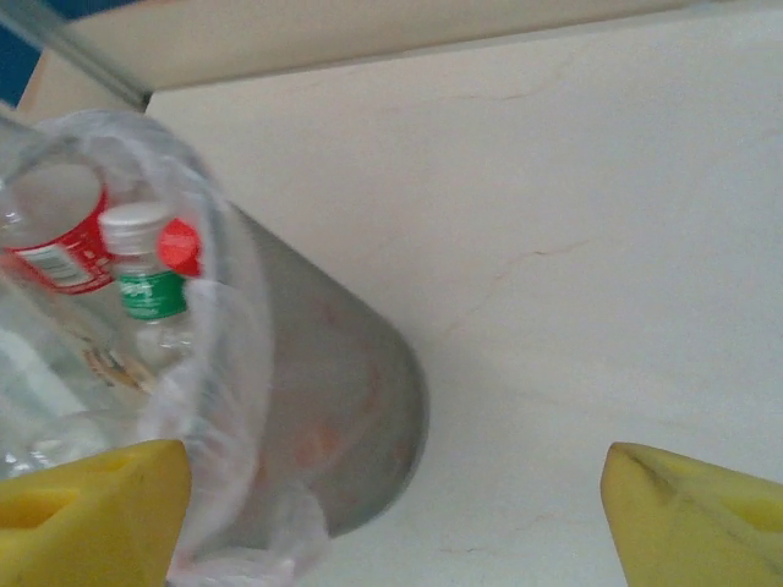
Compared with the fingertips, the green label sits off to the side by 13.6 cm left.
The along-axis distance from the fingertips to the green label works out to 16.7 cm.
